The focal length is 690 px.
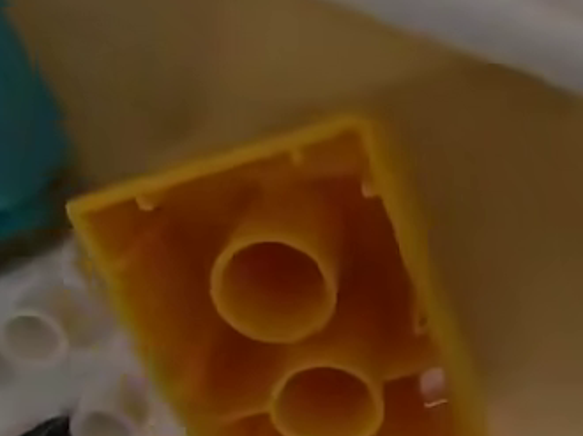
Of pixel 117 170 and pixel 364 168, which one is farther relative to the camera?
pixel 117 170

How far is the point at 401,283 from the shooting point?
0.279 feet

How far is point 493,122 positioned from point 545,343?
35 mm

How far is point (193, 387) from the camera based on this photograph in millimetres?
84

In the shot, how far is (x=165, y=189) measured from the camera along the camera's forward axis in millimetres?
76

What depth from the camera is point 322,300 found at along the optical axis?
7.9 cm

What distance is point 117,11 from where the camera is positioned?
0.089 meters

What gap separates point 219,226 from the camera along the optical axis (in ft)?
0.277

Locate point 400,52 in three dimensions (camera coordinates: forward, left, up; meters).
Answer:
(0.085, -0.014, 0.021)

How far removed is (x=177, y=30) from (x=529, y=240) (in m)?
0.054

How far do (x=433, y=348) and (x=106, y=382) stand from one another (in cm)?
4.7

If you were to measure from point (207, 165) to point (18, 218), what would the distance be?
3.0 centimetres

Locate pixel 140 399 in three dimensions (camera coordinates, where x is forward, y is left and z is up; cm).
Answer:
(10.1, 2.1, -2.6)

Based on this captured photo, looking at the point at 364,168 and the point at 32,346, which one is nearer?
the point at 364,168

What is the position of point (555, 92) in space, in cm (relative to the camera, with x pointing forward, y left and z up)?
(8.4, -3.4, 1.6)

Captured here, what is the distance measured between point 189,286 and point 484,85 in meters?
0.044

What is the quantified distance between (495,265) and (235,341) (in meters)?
0.037

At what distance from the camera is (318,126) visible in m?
0.073

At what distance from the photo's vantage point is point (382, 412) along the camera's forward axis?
80mm

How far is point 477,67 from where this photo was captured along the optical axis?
0.278 feet
